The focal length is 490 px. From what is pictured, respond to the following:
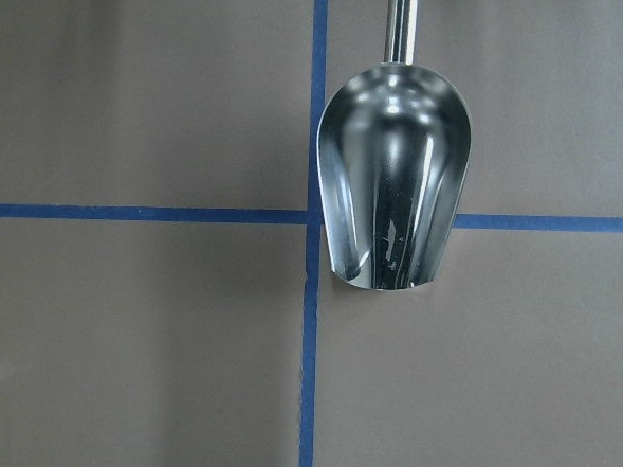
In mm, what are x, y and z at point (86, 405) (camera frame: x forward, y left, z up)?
(357, 163, -124)

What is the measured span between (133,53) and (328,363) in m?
0.27

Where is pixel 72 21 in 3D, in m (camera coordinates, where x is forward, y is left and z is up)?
(0.367, 0.180, 0.159)

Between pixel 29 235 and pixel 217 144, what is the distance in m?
0.15

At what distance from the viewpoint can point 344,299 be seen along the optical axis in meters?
0.35

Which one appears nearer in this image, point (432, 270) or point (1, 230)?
point (432, 270)

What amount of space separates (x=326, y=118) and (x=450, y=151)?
81mm

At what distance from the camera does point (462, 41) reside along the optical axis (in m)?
0.35

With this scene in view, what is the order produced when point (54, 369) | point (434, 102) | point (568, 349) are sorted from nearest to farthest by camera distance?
point (434, 102), point (568, 349), point (54, 369)

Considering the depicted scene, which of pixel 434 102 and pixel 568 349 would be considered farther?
pixel 568 349

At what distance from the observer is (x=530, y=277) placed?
33.9 cm

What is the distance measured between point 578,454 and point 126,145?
38.6cm

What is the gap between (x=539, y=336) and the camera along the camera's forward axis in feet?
1.11

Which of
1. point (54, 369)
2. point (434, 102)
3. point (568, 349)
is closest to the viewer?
point (434, 102)

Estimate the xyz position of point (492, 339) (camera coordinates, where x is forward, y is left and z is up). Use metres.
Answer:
(0.340, -0.126, -0.074)

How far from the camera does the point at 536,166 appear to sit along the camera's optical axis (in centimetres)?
34.1

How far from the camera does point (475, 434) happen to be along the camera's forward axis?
0.34 m

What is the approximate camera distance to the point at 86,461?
0.36 metres

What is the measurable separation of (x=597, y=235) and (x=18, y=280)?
0.42 metres

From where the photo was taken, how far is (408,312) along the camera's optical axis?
34.4cm

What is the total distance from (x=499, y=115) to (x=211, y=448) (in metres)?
0.31

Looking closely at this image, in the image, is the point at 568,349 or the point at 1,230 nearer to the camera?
the point at 568,349

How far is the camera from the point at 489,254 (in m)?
0.34
